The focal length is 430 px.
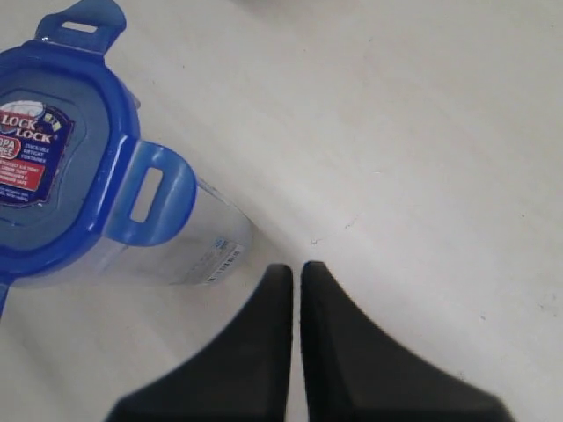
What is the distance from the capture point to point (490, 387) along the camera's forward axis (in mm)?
262

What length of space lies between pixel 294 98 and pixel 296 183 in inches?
2.73

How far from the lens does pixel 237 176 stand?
333mm

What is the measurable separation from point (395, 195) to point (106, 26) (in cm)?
21.1

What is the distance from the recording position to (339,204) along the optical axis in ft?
1.015

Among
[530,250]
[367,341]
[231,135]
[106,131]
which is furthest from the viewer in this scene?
[231,135]

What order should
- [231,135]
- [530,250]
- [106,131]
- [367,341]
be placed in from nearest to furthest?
1. [367,341]
2. [106,131]
3. [530,250]
4. [231,135]

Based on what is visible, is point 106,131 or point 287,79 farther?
point 287,79

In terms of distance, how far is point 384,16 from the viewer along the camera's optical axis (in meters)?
0.339

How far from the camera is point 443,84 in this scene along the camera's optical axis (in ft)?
1.035

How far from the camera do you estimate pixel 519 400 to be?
25.7cm

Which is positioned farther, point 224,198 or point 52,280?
point 224,198

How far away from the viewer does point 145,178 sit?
15.3 centimetres

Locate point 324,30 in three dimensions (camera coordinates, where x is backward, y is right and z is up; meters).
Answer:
(-0.348, 0.035, 0.132)

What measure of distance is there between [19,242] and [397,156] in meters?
0.238

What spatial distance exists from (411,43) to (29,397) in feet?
1.275

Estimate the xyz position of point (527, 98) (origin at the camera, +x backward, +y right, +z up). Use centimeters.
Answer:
(-30.0, 16.9, 6.6)

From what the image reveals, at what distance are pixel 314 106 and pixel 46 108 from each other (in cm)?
21.0

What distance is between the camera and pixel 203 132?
0.348m

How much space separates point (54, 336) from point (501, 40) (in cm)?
39.6

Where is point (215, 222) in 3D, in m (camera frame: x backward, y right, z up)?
(-0.241, -0.036, -0.015)

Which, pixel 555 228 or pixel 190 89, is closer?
pixel 555 228

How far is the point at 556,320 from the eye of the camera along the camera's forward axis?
0.864 feet
